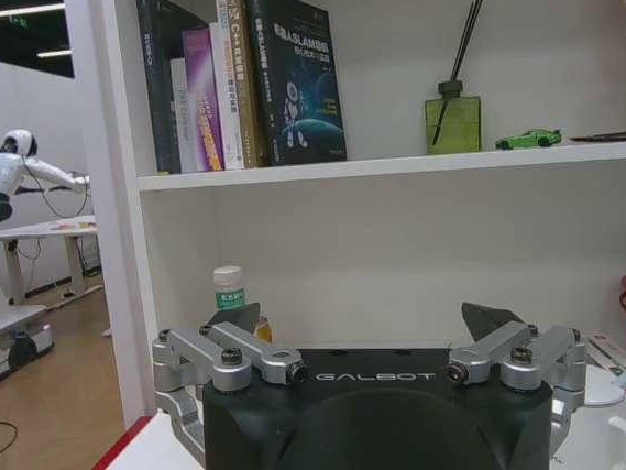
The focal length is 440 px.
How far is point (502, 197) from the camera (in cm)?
74.9
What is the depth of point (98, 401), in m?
2.133
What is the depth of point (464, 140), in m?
0.710
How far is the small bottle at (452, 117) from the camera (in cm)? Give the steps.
Physical span ≈ 8.5 cm
Edge pixels: (426, 117), (480, 117)
Span in pixels = 480 − 426 = 54 px
Depth = focal length × physical span ÷ span in pixels = 440 × 8.5 ÷ 54 = 69.3 cm
